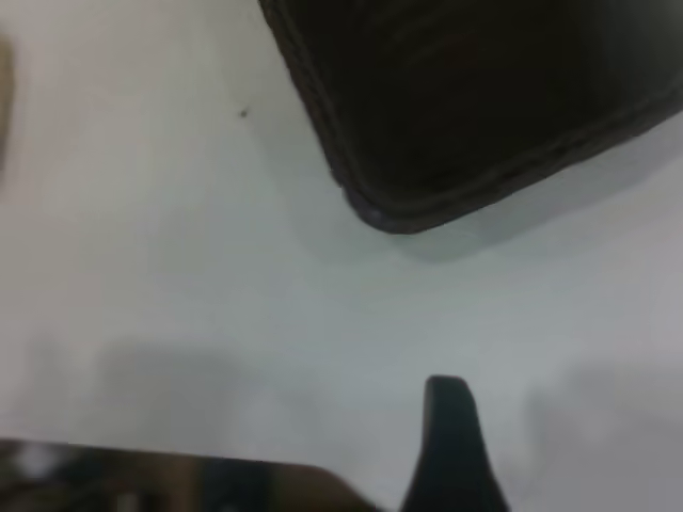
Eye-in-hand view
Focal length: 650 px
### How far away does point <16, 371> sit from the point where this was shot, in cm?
49.4

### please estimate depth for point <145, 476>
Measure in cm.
44.6

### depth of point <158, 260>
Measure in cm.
47.8

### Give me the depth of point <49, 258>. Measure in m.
0.504

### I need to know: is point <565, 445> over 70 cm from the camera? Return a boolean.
false

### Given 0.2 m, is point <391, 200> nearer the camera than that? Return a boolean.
false

